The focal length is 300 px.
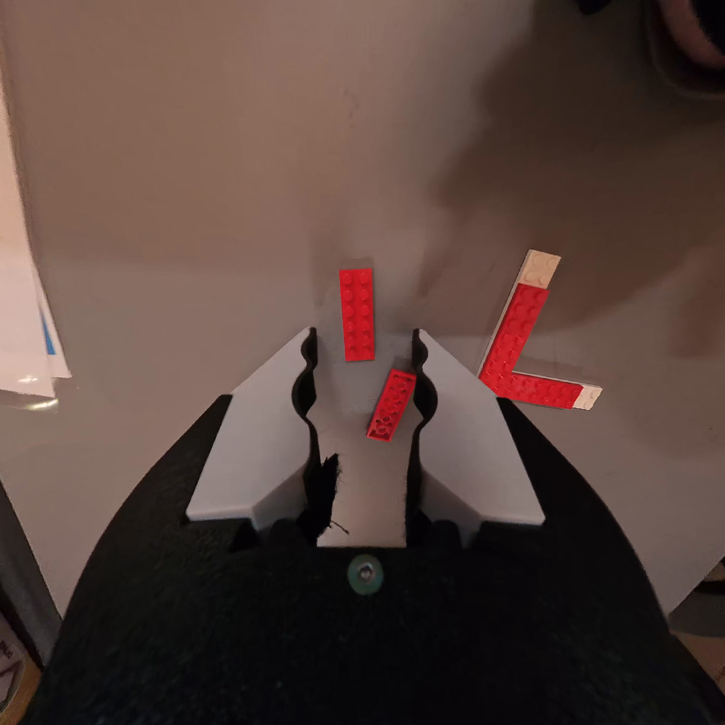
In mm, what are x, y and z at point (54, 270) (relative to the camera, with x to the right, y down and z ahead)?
(-143, -43, 142)

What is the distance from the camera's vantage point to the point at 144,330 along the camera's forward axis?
0.514 feet

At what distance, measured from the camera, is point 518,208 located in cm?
14.4

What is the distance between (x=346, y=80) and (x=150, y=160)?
0.284 ft

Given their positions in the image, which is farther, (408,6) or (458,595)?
(408,6)

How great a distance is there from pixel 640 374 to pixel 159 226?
0.277 metres

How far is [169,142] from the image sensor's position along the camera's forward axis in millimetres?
125

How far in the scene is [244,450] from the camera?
75mm

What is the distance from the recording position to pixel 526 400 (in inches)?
7.24

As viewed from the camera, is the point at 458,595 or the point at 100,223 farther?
the point at 100,223

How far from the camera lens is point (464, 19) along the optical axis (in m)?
0.115

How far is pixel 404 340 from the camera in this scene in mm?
169

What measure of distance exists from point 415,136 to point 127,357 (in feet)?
0.585

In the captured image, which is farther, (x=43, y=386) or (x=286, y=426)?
(x=43, y=386)

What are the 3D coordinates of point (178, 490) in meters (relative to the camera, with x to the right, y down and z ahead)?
(-0.040, 0.028, 0.066)

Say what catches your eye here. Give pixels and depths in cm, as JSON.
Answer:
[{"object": "upside-down red plate", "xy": [391, 404], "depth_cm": 18.2}, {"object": "grey table", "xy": [196, 196], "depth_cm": 13.3}, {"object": "studs-up red plate", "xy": [357, 313], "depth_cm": 15.8}]

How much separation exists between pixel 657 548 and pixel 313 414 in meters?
0.323

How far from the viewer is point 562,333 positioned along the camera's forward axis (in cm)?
17.3
